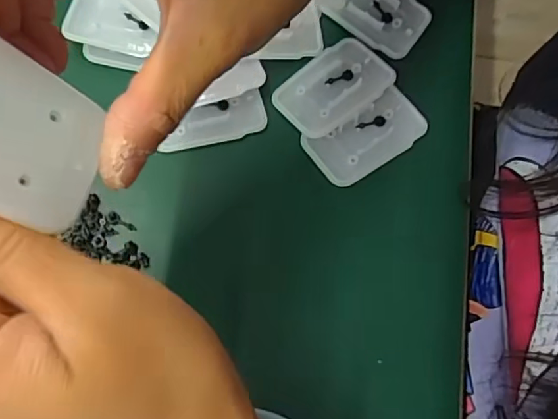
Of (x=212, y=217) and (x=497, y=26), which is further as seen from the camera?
(x=497, y=26)

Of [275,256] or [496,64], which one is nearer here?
[275,256]

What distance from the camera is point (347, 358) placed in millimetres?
317

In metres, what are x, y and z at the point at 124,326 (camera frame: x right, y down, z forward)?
(-0.040, 0.030, 0.131)

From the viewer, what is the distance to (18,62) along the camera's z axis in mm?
140

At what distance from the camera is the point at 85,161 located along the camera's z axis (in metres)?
0.149

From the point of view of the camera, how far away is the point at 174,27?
0.145m

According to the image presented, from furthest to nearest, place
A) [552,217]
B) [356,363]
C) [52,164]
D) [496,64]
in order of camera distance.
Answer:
[496,64]
[356,363]
[552,217]
[52,164]

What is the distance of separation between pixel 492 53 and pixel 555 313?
122.5 cm

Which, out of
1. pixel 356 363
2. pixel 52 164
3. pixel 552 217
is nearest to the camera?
pixel 52 164

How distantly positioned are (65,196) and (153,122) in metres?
0.033

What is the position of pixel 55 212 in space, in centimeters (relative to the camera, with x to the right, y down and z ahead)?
(-6.2, 0.1, 14.2)

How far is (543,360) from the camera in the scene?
21.7 centimetres

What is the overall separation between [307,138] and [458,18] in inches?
5.02

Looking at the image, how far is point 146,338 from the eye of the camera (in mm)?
134

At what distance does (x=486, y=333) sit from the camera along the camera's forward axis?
1.059ft

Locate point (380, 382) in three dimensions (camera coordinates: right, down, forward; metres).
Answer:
(0.058, 0.100, 0.308)

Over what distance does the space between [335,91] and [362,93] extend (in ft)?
0.052

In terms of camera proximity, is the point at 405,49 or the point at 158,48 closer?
the point at 158,48

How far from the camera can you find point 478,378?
33.2 cm

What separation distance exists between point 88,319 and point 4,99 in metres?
0.063

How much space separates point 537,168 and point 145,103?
18.7cm

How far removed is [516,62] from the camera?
4.089 ft
